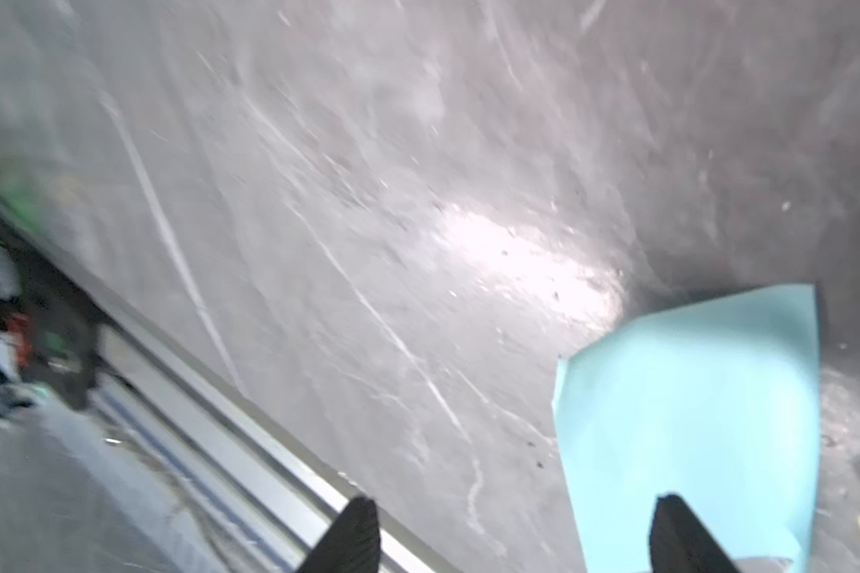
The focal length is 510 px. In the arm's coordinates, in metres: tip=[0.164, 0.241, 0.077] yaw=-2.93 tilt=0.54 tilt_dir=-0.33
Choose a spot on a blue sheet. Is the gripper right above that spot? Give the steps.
Blue sheet: pixel (687, 401)
Where the gripper would land: (600, 381)
Gap right in the picture ~ 0.023 m
Gap up in the picture ~ -0.001 m
Picture right, in the arm's axes = (cos(yaw), sin(yaw)) = (cos(-2.93), sin(-2.93)) = (-0.978, -0.210)
Picture up, in the arm's axes = (-sin(yaw), cos(yaw)) = (0.210, -0.978)
Move = gap right * picture right + gap up * picture up = 0.023 * (-0.978, -0.210) + (-0.001) * (0.210, -0.978) = (-0.023, -0.004) m
Target = tip + move = (0.164, 0.241) + (-0.023, -0.004) = (0.141, 0.237) m
Length of the move = sqrt((-0.023)**2 + (-0.004)**2) = 0.023 m
Lined up (within 0.02 m)? 0.023 >= 0.02, so no
